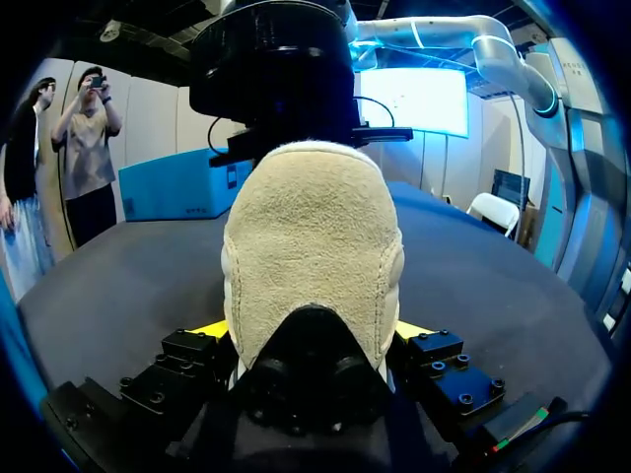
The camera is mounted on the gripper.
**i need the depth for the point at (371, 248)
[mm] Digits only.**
74

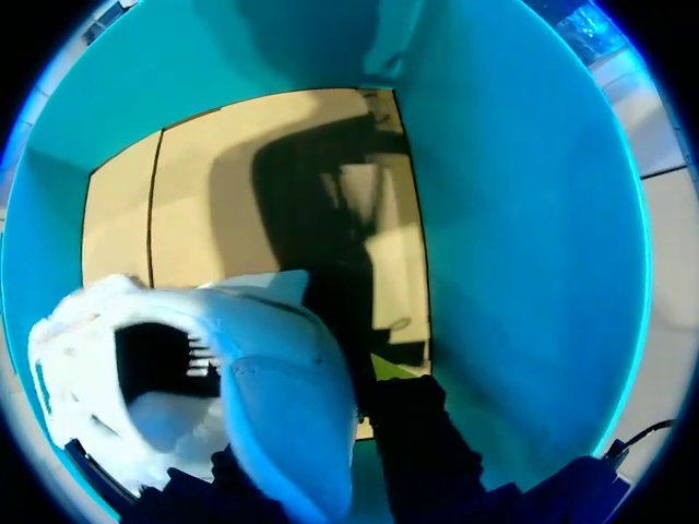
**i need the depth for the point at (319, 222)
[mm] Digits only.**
147

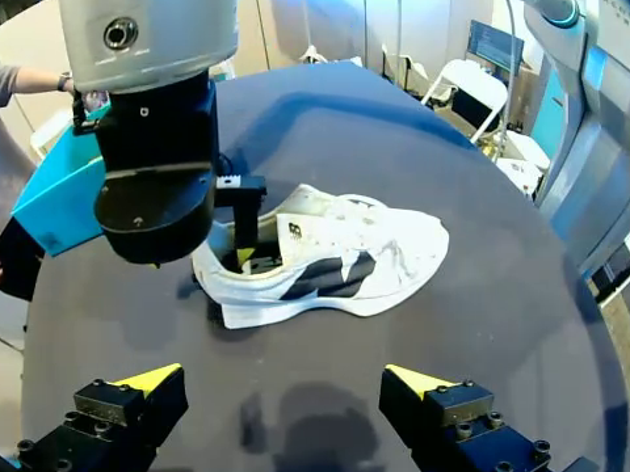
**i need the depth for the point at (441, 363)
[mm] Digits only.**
259

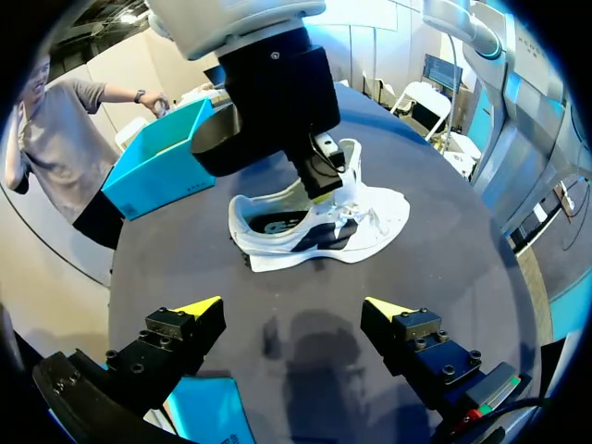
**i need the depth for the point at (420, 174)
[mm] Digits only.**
395

